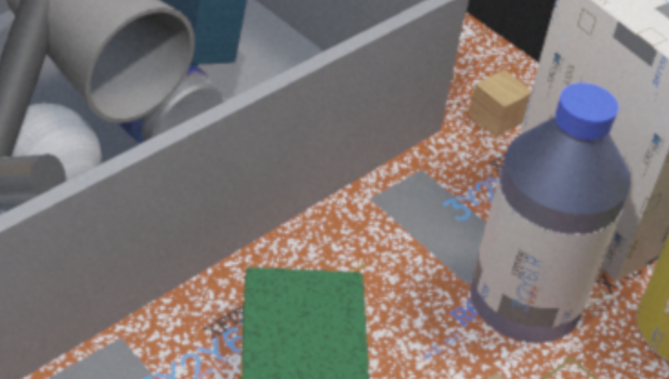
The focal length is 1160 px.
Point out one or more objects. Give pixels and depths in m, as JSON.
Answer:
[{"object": "box", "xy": [657, 81], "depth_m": 0.639}, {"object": "sponge", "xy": [303, 365], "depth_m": 0.620}, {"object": "block", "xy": [199, 2], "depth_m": 0.711}]

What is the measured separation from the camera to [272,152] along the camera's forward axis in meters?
0.680

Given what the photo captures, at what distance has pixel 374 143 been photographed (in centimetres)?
76.0

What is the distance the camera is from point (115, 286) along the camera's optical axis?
25.53 inches

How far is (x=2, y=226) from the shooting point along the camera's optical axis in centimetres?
55.5

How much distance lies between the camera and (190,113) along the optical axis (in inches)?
29.06

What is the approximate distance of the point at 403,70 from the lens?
73.1 centimetres

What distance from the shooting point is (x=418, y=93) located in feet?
2.502

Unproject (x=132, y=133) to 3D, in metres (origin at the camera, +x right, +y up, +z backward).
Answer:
(-0.131, 0.036, -0.743)

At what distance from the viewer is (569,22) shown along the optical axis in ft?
2.233
